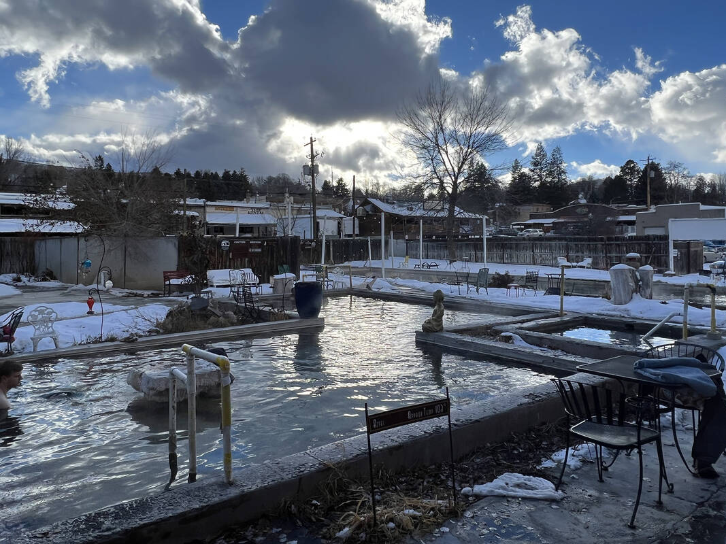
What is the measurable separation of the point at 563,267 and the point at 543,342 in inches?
165

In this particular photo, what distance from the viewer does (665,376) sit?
3.72 meters

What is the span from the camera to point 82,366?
8.34 metres

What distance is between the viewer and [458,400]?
6543mm

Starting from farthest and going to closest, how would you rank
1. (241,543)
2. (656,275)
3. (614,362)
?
1. (656,275)
2. (614,362)
3. (241,543)

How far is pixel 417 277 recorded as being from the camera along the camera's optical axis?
2513cm

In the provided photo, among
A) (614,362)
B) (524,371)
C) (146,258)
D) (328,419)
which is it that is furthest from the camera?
(146,258)

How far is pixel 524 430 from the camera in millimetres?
5178

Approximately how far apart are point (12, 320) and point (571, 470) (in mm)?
8893

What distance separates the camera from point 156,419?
19.6 ft

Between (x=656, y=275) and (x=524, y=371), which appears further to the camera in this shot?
(x=656, y=275)

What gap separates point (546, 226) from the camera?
60.0 m

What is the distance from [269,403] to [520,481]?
11.3ft

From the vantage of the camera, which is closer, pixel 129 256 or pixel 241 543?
pixel 241 543

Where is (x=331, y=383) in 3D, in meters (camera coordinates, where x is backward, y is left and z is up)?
(-7.39, 0.44, -1.57)

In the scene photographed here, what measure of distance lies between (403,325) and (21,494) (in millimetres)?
8998

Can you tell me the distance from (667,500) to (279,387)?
190 inches

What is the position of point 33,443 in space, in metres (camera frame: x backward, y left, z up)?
(-5.29, 3.32, -1.72)

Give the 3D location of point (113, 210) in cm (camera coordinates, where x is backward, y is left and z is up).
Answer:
(-2041, 969, 239)

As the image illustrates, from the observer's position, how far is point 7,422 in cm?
587

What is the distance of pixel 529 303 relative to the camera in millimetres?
14609

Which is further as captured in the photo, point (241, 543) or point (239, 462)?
point (239, 462)

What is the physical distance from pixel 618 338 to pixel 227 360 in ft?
30.8
